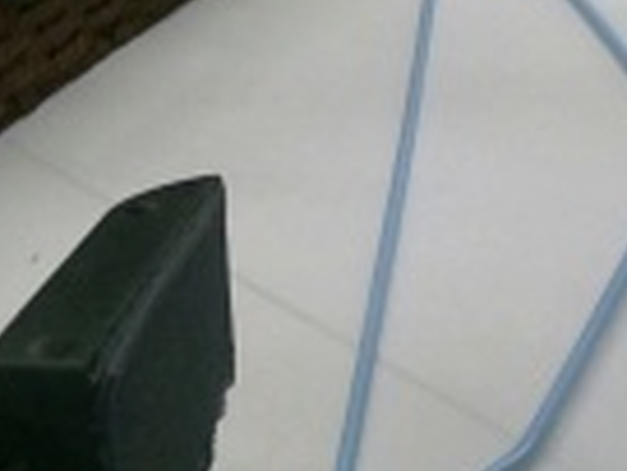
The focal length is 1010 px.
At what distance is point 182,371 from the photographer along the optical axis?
0.09 meters

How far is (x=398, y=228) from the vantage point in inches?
12.90

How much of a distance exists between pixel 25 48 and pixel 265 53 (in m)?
0.10

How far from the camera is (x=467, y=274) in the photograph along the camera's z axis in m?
0.31

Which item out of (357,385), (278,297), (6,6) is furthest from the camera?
(6,6)

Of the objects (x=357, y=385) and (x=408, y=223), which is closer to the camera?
(x=357, y=385)

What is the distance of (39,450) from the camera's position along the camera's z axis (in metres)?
0.07

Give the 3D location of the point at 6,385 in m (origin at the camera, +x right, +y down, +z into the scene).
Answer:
(-0.020, 0.010, 0.071)

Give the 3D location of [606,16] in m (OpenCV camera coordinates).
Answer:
(0.115, -0.086, 0.380)

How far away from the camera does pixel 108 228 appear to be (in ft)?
0.30

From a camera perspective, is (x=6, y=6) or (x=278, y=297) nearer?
(x=278, y=297)

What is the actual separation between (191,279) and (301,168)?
0.27m

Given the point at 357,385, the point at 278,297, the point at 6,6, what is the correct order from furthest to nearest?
the point at 6,6 > the point at 278,297 > the point at 357,385

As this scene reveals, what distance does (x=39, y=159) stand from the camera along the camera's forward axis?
1.330ft

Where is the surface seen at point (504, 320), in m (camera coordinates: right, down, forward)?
(0.056, 0.025, 0.290)

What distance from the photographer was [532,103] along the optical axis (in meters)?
0.35

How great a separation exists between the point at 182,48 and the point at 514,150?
0.17 m

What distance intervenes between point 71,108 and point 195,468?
0.35 m

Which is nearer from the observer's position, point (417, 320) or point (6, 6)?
point (417, 320)

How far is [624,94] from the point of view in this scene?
0.34 meters

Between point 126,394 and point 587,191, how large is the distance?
26.6 cm

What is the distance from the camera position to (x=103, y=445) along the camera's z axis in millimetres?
71

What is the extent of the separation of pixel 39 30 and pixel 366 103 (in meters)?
0.14
